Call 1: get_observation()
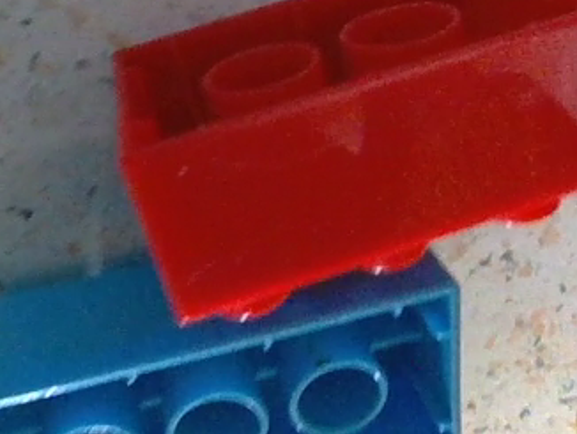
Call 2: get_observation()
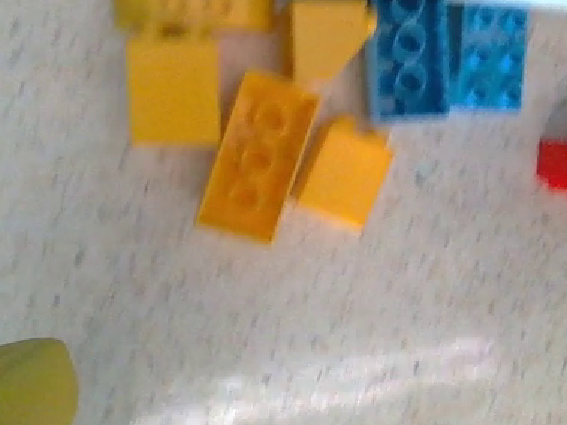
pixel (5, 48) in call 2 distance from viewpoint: 227 mm
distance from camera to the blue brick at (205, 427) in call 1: 92 mm
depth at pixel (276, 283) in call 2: 264 mm
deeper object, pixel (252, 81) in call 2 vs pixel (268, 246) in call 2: Pixel (268, 246) in call 2
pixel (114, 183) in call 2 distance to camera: 244 mm
